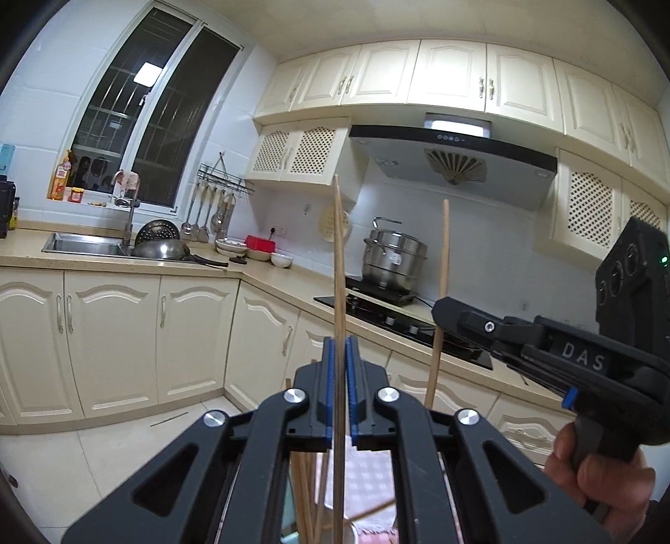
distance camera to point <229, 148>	147 cm.
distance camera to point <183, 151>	129 cm.
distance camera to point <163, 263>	88 cm.
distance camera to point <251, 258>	170 cm.
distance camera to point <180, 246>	105 cm.
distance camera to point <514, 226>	110 cm.
